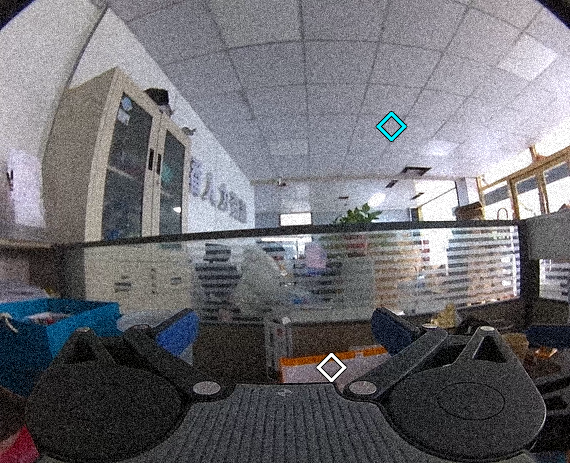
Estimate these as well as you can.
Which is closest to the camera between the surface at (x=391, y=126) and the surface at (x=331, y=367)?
The surface at (x=331, y=367)
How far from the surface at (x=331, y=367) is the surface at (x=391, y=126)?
3.28 m
